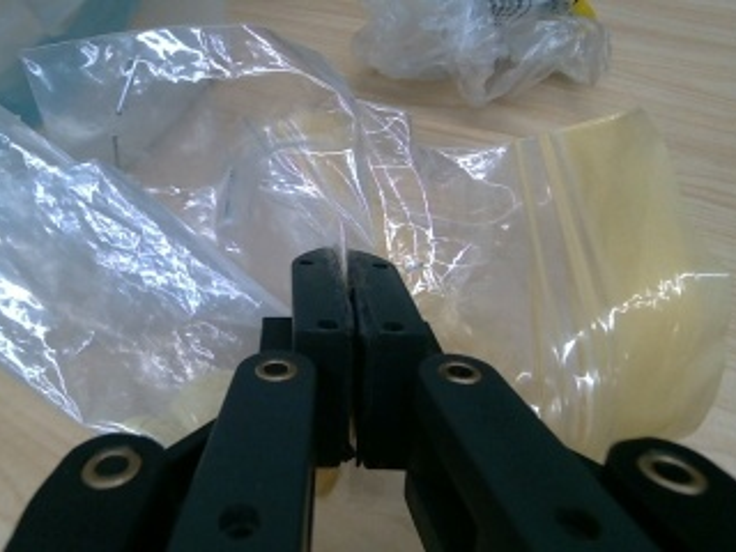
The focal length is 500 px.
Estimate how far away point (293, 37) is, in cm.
27.8
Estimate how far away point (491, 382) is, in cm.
7.1
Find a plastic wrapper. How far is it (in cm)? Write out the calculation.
Pixel: (491, 42)
Edge pixels: (355, 52), (608, 52)
Size in the image = 608 - 355 = 253 px
Actual size: about 11.5 cm
Depth = focal length * actual size / size in the image = 500 * 11.5 / 253 = 22.7 cm
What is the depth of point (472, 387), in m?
0.070
